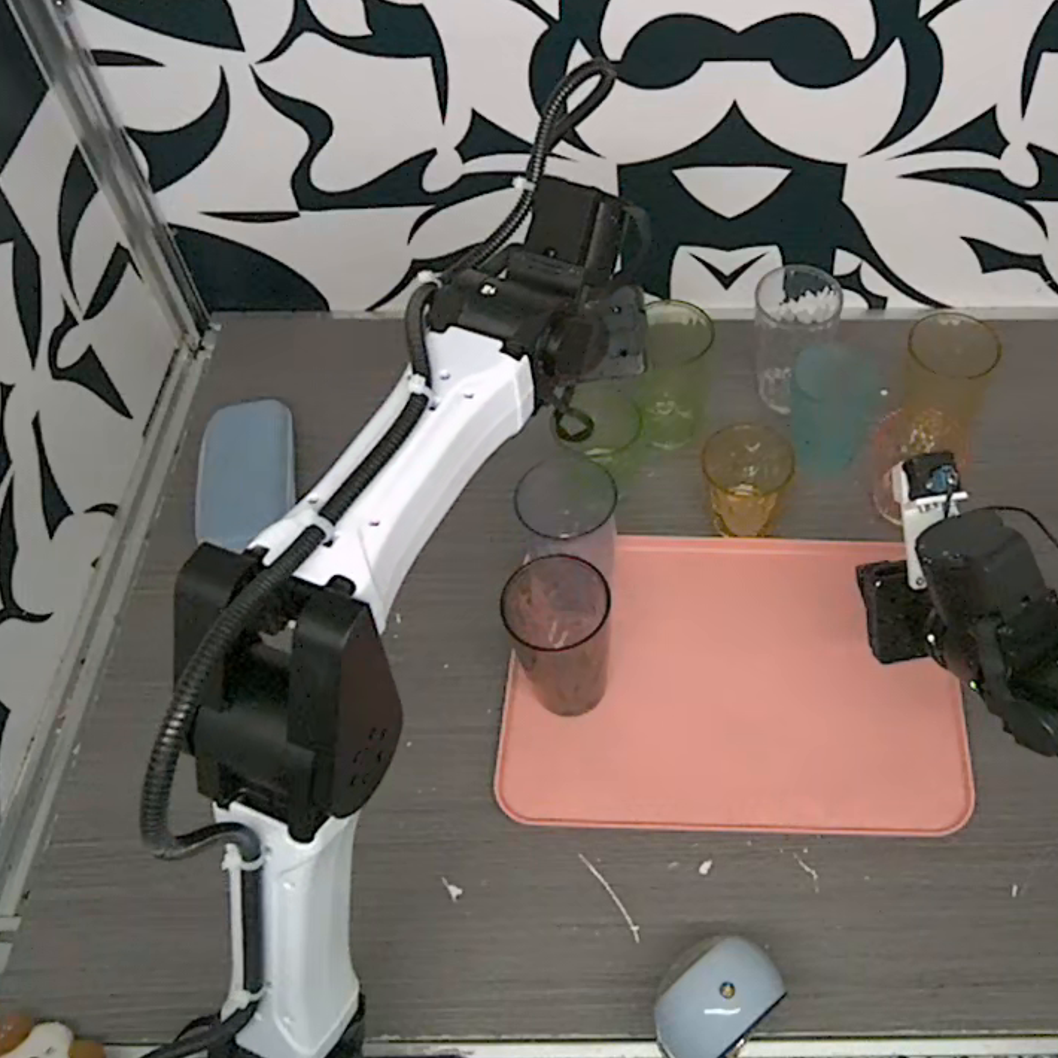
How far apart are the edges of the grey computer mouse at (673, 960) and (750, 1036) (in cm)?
6.6
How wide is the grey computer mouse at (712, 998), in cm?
9.2
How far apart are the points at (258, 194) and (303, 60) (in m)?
0.181
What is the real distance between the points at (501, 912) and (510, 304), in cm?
47.9
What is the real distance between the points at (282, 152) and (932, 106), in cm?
64.5
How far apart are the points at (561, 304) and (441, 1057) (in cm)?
52.6
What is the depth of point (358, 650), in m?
0.518
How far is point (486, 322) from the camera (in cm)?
64.4
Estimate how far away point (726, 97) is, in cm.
108.9
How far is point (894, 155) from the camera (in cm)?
114.3
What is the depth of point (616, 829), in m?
0.859
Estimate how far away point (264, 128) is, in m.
1.100
